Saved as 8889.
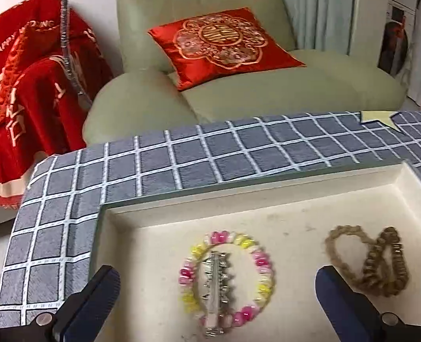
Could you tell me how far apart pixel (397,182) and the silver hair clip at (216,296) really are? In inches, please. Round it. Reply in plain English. The direct distance between pixel (397,182) and the silver hair clip at (216,296) works out to 9 inches.
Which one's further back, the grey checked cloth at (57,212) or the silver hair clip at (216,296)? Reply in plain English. Of the grey checked cloth at (57,212) and the silver hair clip at (216,296), the more distant from the viewpoint is the grey checked cloth.
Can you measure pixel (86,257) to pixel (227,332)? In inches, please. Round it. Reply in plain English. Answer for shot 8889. As the crow flies, pixel (86,257) to pixel (227,332) is 5 inches.
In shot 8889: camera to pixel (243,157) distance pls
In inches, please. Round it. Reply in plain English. From the lens, pixel (243,157) is about 10 inches away.
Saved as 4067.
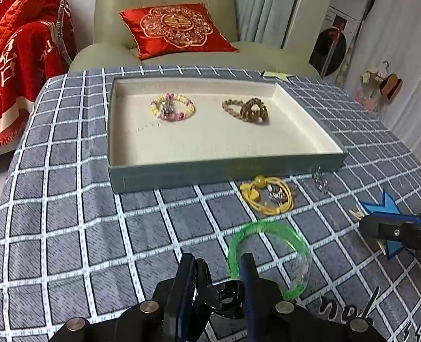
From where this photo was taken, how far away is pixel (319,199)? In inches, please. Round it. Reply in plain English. The camera is separated from pixel (319,199) by 10 inches.
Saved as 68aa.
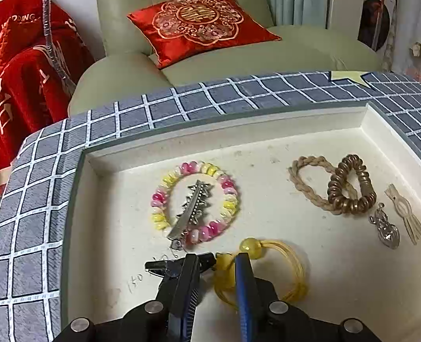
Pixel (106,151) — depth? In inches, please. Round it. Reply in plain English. The distance between the lens and pixel (106,151) is 8 inches.
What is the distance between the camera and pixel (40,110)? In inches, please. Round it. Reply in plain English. The depth of pixel (40,110) is 23 inches.
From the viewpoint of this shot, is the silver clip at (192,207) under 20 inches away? yes
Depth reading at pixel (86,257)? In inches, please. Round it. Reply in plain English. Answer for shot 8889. Along the camera's viewing axis, pixel (86,257) is 7 inches out.
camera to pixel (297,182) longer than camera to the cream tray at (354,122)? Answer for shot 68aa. no
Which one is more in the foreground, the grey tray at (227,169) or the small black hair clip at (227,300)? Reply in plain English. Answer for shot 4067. Comparing the grey tray at (227,169) with the small black hair clip at (227,300), the nearer to the camera is the small black hair clip.
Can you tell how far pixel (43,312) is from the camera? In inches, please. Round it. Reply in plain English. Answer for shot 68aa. The range from the camera to pixel (43,312) is 5 inches.
